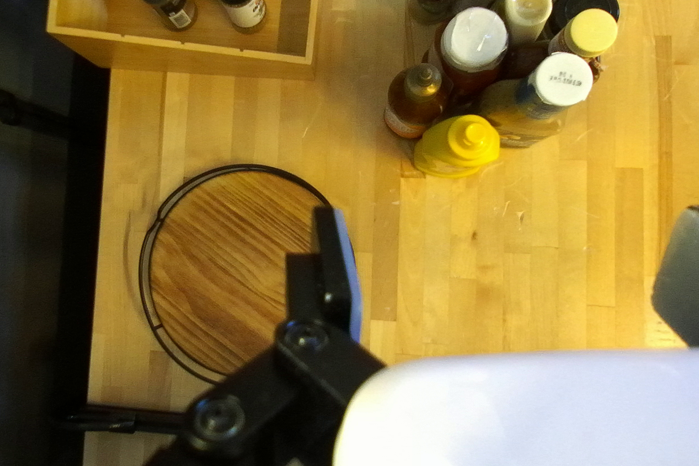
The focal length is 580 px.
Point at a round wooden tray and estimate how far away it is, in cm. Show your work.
Location: (233, 221)
Opposite edges: (179, 363), (259, 165)
Apparent span = sqrt((259 - 179)**2 + (363 - 165)**2) = 214 px
Real span ~ 24.1 cm
Depth = focal length * real span / apparent span = 580 * 24.1 / 214 = 65.3 cm
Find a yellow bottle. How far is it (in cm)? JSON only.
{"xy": [458, 145], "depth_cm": 51.7}
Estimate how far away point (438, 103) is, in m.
0.544
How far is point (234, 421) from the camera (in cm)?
9.3
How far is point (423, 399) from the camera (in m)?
0.075
